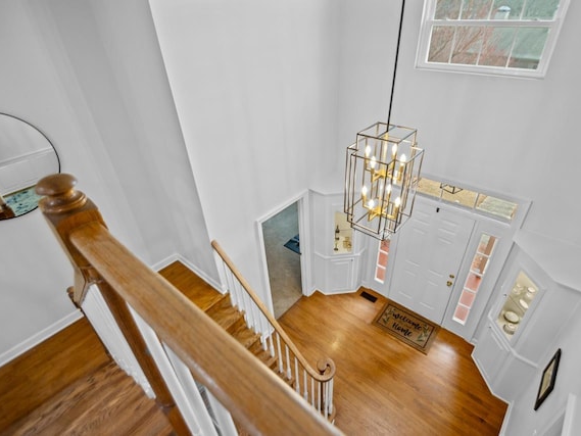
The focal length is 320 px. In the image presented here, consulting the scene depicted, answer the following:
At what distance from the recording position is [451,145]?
12.0 ft

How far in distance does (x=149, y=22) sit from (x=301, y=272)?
4002 mm

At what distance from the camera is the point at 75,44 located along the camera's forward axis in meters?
2.53

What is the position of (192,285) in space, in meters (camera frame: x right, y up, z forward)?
(-1.11, -0.76, 3.65)

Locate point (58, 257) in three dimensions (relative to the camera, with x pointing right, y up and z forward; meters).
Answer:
(-2.07, -0.36, 2.92)

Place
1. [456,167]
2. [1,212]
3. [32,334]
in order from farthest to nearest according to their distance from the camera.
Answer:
[456,167] → [32,334] → [1,212]

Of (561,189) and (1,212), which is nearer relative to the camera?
(1,212)

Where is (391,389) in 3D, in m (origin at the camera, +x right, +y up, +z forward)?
(1.31, -2.22, 4.09)

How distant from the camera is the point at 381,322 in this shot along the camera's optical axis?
16.3ft

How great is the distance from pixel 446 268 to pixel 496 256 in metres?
0.70

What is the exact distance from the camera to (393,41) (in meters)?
3.57

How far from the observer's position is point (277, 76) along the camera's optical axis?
11.0 feet

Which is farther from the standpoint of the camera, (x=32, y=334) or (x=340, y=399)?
(x=340, y=399)

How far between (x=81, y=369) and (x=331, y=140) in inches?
150

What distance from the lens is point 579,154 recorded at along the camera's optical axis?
288 cm

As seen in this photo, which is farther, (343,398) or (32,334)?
(343,398)

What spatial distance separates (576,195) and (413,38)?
7.54 feet

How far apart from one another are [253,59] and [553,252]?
3.58 meters

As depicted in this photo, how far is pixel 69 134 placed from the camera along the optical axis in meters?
2.70

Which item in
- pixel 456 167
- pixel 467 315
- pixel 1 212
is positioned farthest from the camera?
pixel 467 315

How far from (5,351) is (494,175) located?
16.7 feet

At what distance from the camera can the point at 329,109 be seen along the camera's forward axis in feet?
14.0

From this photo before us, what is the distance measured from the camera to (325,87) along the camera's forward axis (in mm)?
4044
